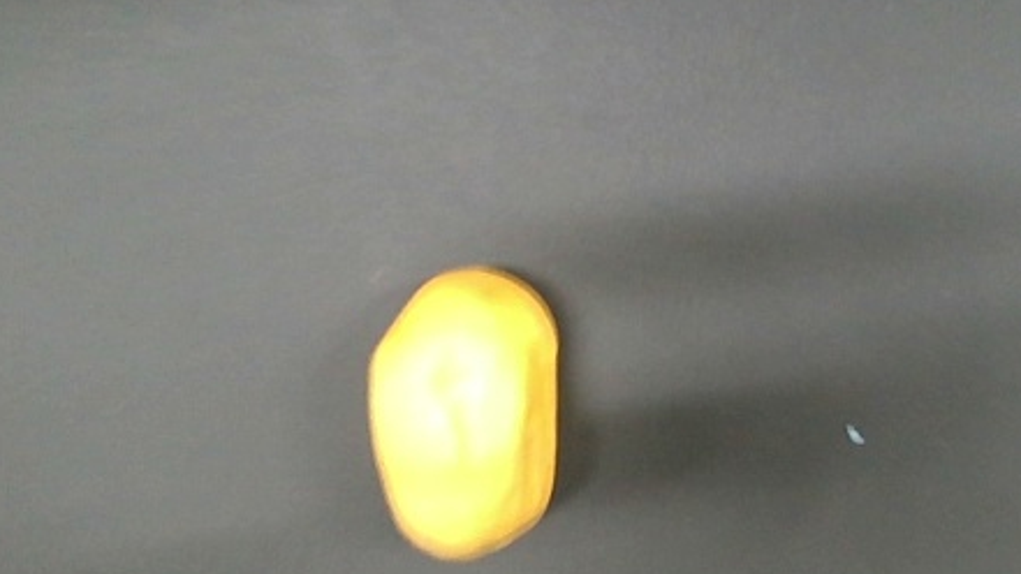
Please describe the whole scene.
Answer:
A smooth, rounded yellow object lies on a plain dark grey surface, brightly lit on top. Soft shadows stretch to its right, and a tiny pale speck lies on that side too.
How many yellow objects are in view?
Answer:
There is one yellow object in view.
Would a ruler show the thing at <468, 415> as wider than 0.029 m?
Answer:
Yes
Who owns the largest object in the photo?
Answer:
I can't tell who owns it from the photo.
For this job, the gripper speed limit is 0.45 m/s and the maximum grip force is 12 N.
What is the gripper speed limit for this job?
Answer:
0.45 m/s
